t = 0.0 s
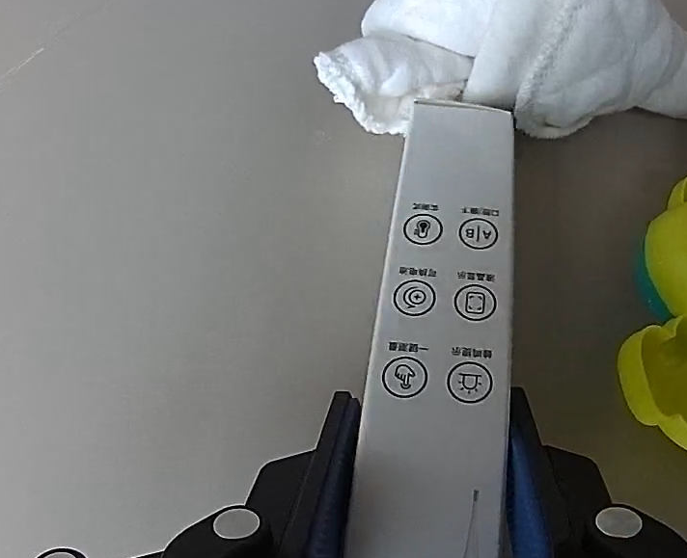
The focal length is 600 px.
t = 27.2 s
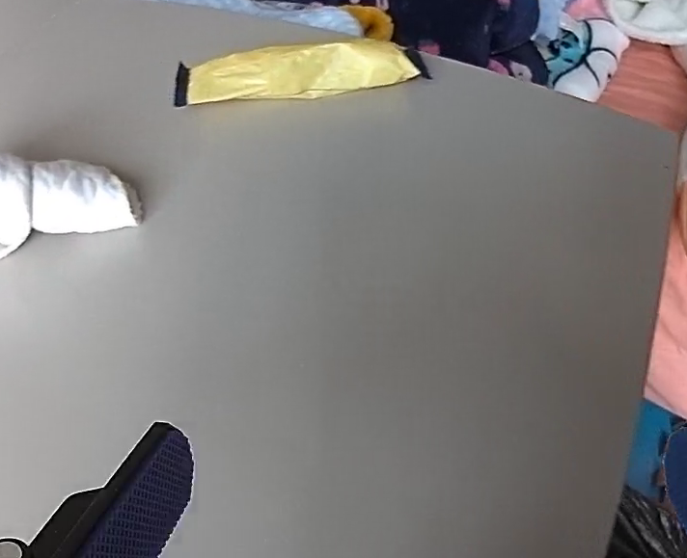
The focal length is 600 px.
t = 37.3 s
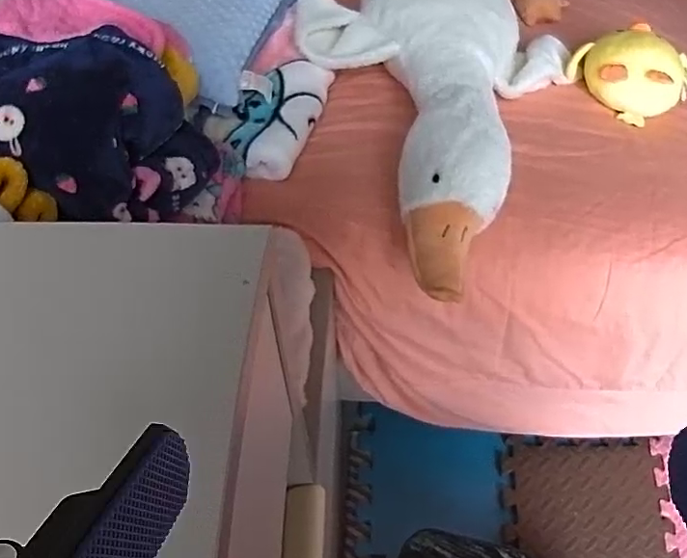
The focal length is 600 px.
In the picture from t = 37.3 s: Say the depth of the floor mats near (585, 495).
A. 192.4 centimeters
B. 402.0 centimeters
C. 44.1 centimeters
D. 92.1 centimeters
D

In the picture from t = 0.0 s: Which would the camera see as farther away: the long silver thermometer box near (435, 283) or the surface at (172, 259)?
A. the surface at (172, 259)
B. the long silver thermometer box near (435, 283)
A

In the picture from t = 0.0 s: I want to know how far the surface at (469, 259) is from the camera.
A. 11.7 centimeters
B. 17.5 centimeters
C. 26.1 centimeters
A

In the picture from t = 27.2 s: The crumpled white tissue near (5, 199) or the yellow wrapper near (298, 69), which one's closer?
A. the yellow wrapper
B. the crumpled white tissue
B

